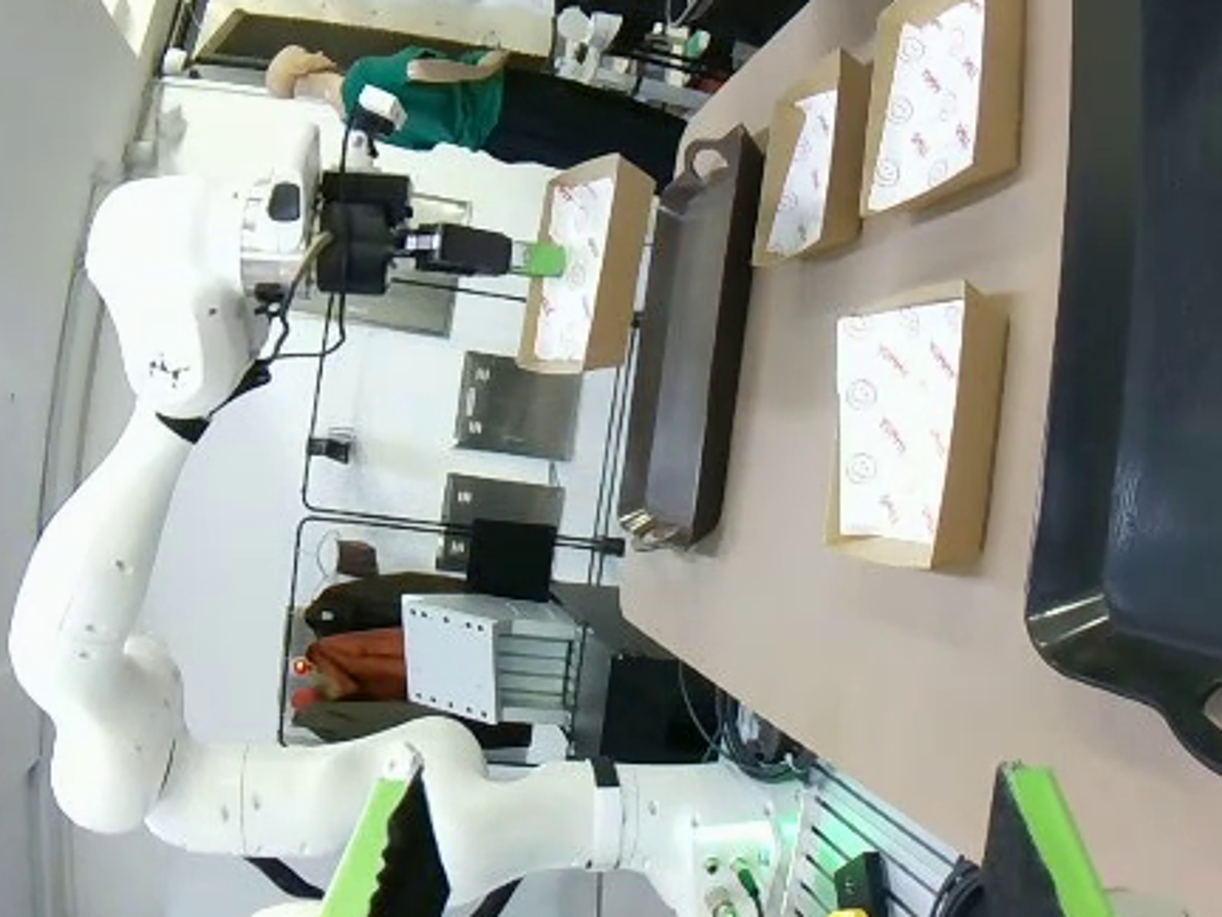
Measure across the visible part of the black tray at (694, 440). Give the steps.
True size ≈ 41.8 cm
Edge pixels: (664, 544), (716, 140)
Size in the image = sqrt((716 - 664)^2 + (544 - 140)^2) = 407 px
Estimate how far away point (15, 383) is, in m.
3.101
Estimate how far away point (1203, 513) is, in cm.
34.8
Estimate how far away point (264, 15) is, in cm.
425.4
